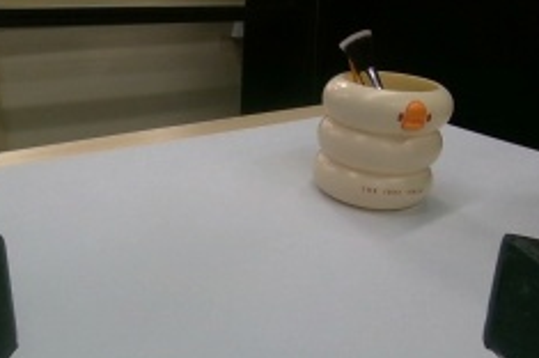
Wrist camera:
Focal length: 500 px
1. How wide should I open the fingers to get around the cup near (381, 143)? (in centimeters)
9.7cm.
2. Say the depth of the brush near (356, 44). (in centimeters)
41.8cm.
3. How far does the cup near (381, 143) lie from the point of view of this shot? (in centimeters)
38.6cm.
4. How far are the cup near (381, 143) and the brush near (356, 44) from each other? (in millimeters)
94mm.
